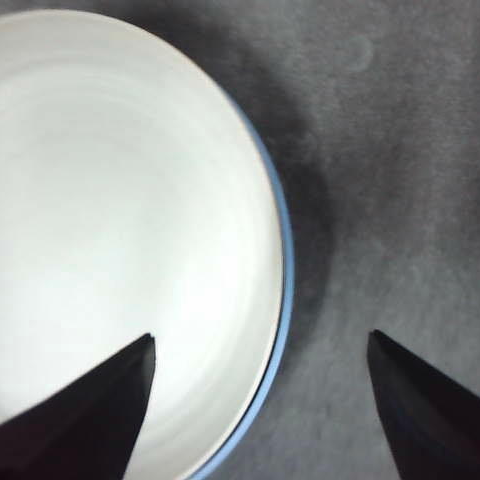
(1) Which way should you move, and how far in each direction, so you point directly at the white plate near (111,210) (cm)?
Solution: left by 7.1, then up by 0.8
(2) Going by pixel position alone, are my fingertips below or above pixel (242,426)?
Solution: above
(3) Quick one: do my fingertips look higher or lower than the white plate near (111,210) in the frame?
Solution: lower
